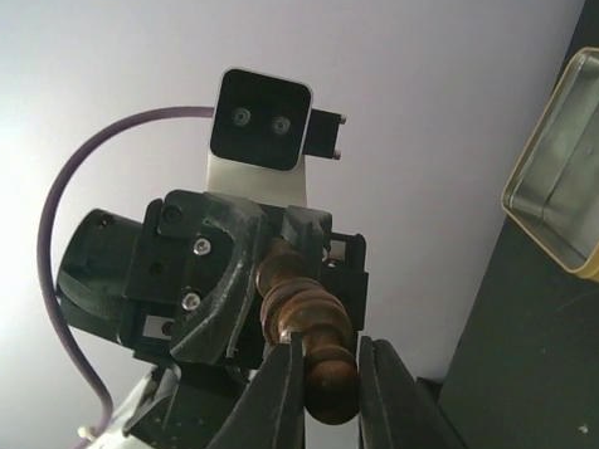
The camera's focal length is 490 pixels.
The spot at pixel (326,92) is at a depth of 66.9 centimeters.
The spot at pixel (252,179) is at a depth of 22.6 centimeters.
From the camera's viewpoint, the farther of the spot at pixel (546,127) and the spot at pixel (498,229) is the spot at pixel (498,229).
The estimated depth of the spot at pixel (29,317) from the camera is 68.5 centimeters.
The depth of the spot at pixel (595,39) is 55.2 centimeters.
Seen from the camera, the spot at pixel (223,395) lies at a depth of 29.1 centimeters.
